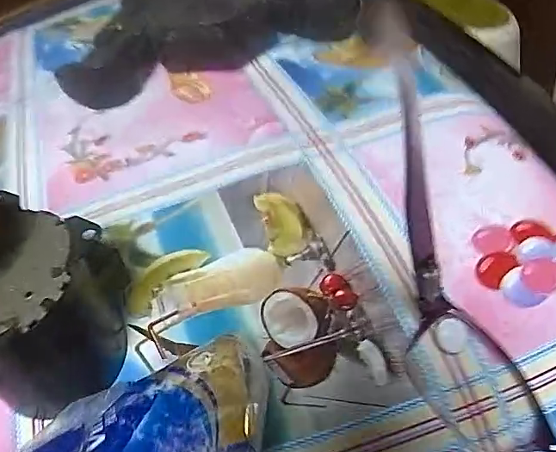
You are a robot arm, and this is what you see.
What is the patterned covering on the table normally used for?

Protecting and decorating a table

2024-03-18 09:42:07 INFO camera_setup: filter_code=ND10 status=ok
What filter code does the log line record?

The log line records the filter code ND10.

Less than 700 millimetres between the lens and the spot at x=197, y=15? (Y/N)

Y.

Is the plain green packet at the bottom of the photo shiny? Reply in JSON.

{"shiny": true, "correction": "The packet at the bottom is blue and gold, not plain green."}

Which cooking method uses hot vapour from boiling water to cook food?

Steaming

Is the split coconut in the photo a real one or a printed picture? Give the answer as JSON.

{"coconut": "printed picture"}

